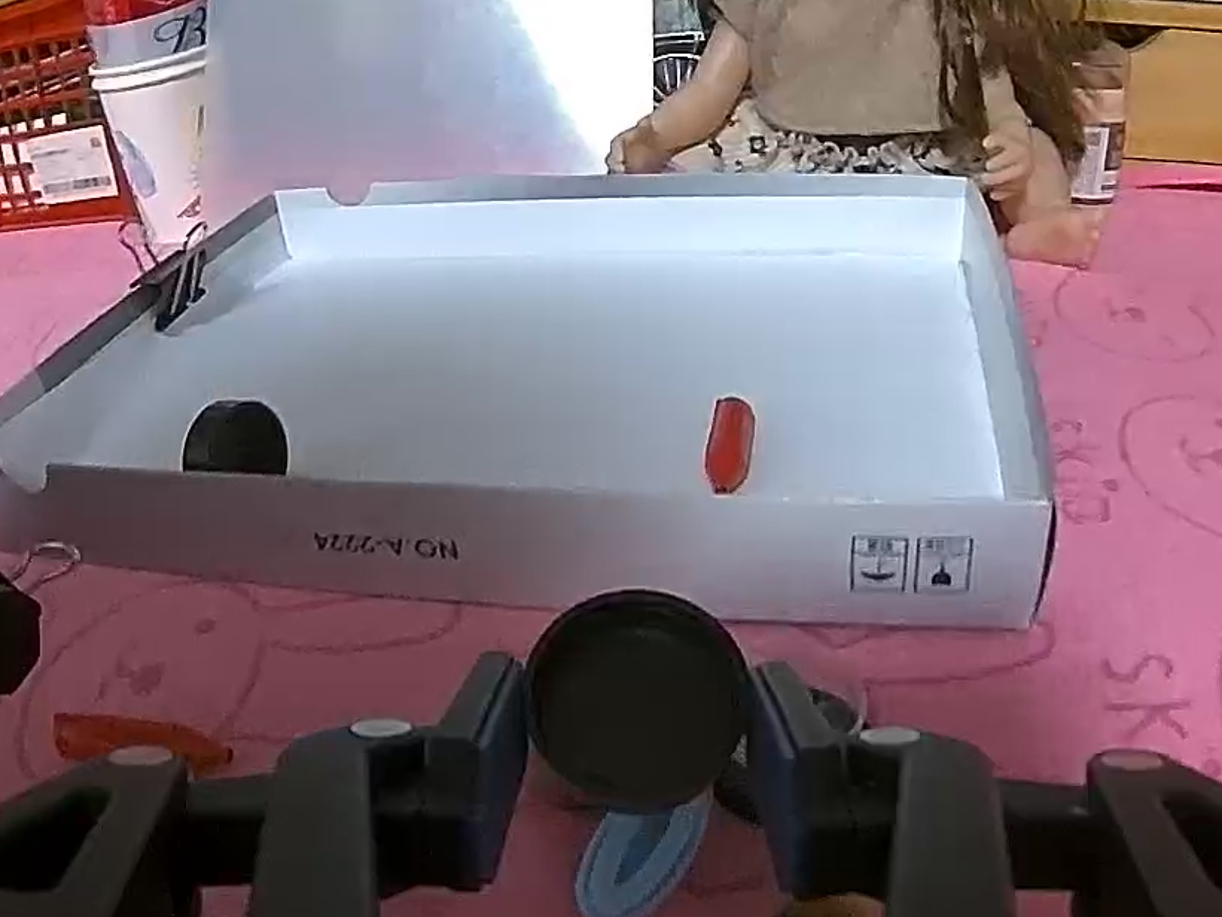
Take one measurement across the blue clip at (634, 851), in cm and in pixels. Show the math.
True span: about 1.8 cm
Edges: (592, 830), (686, 877)
Span in the image = sqrt((686 - 592)^2 + (877 - 830)^2) = 105 px
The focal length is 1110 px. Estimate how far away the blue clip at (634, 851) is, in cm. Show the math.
Depth = focal length * true span / span in the image = 1110 * 1.8 / 105 = 19.0 cm
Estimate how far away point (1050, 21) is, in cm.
43.1
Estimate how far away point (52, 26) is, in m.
0.544
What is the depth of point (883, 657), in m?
0.239
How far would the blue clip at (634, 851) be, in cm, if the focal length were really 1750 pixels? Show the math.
Depth = focal length * true span / span in the image = 1750 * 1.8 / 105 = 30.0 cm
